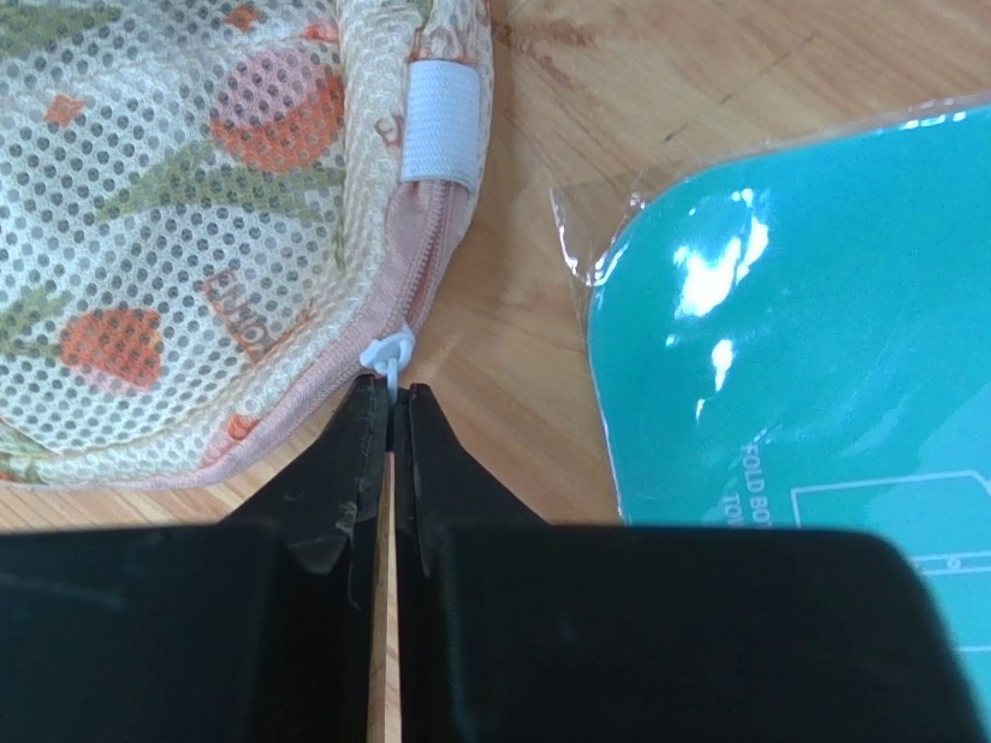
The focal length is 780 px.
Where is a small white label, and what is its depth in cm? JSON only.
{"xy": [441, 122], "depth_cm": 13.7}
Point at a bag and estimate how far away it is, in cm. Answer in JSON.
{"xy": [84, 128], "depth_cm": 13.6}
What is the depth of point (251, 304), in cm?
14.3
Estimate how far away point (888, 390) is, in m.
0.15
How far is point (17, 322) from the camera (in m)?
0.14
